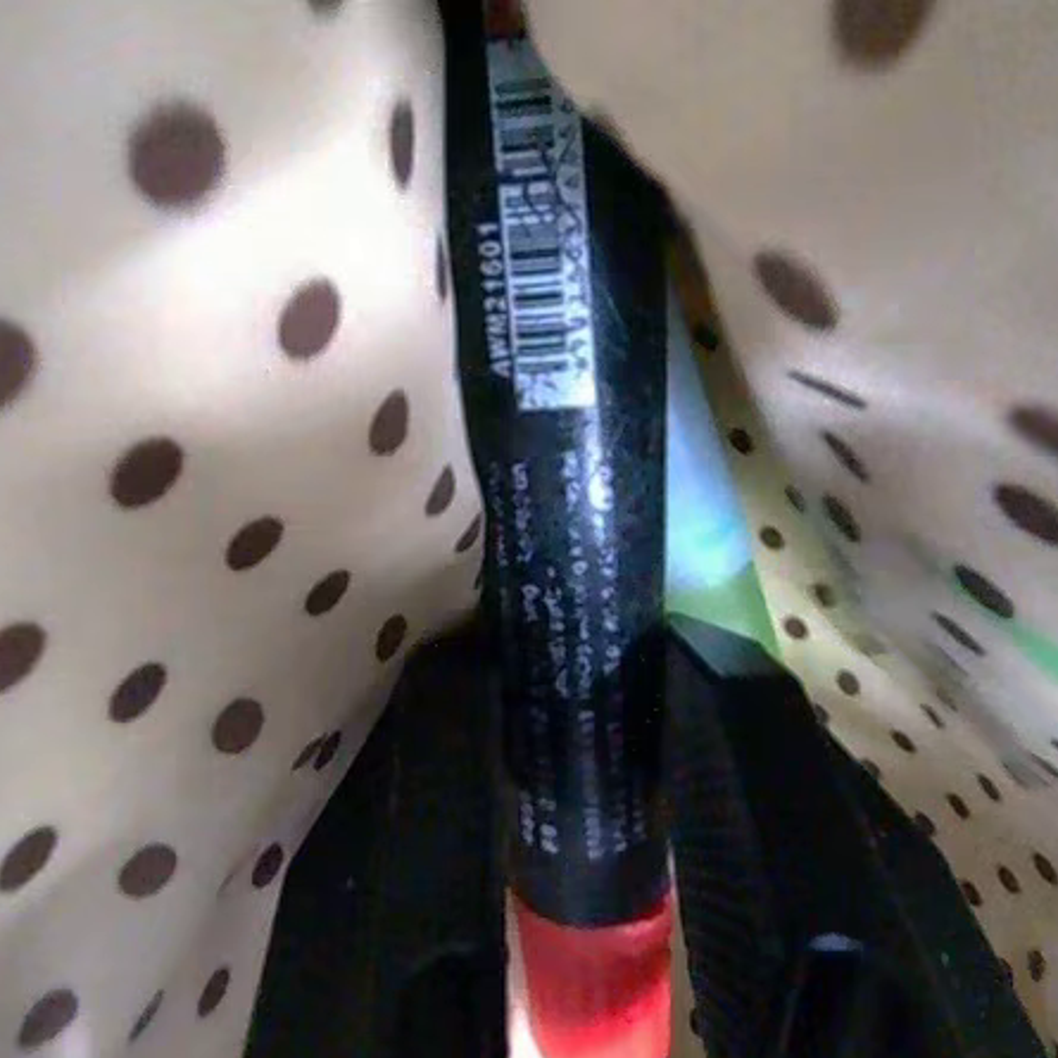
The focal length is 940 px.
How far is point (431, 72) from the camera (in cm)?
6.1
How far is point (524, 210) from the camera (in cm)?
7.4
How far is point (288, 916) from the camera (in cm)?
6.5
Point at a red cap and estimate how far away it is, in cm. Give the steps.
Location: (600, 980)
Edge pixels: (527, 1001), (668, 999)
Apparent size = √((668 - 527)² + (1001 - 999)²) = 141 px
True size ≈ 1.8 cm
Distance = focal length × true size / apparent size = 940 × 1.8 / 141 = 12.0 cm
